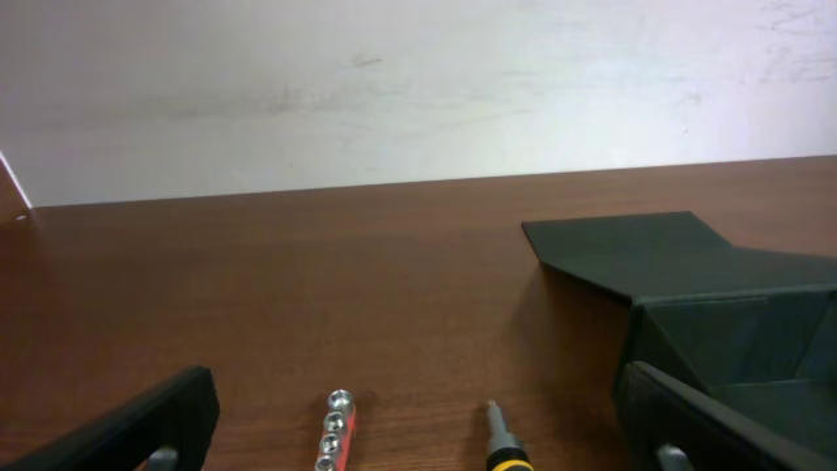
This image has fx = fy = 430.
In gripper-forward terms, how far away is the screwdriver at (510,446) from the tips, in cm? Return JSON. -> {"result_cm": 9.1}
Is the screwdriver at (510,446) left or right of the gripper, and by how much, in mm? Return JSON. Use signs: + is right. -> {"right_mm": 51}
